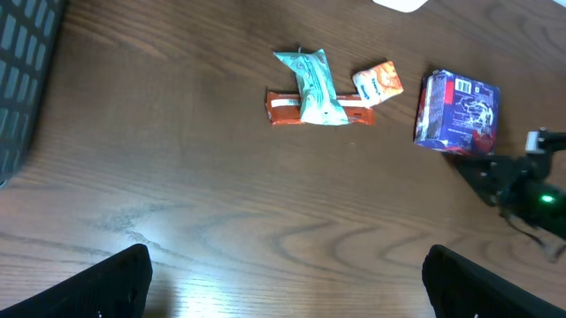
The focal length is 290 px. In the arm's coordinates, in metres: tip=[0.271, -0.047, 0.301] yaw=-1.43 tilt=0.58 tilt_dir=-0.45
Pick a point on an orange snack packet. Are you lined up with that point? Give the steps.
Orange snack packet: at (281, 102)
Where the gripper would land: (205, 187)
Error right in the image ≈ 0.100 m
Error up in the image ≈ 0.119 m
Image right, in the arm's axes = (cos(yaw), sin(yaw)) = (cos(-1.43), sin(-1.43)) = (0.140, -0.990)
Image up, in the arm's axes = (-sin(yaw), cos(yaw)) = (0.990, 0.140)
Move = error right × image right + error up × image up = 0.100 × (0.140, -0.990) + 0.119 × (0.990, 0.140) = (0.132, -0.082) m
Goal = tip + move = (0.271, -0.047) + (0.132, -0.082) = (0.403, -0.129) m
Length of the move = √(0.132² + (-0.082)²) = 0.155 m
Lined up (within 0.02 m)? 0.155 ≥ 0.02, so no
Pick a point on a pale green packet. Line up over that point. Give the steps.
Pale green packet: at (323, 111)
Where the gripper would land: (205, 187)
Error right in the image ≈ 0.143 m
Error up in the image ≈ 0.103 m
Image right, in the arm's axes = (cos(yaw), sin(yaw)) = (cos(-1.43), sin(-1.43)) = (0.140, -0.990)
Image up, in the arm's axes = (-sin(yaw), cos(yaw)) = (0.990, 0.140)
Move = error right × image right + error up × image up = 0.143 × (0.140, -0.990) + 0.103 × (0.990, 0.140) = (0.122, -0.127) m
Goal = tip + move = (0.271, -0.047) + (0.122, -0.127) = (0.393, -0.174) m
Length of the move = √(0.122² + (-0.127)²) = 0.176 m
Lined up already (within 0.02 m)? 0.176 ≥ 0.02, so no
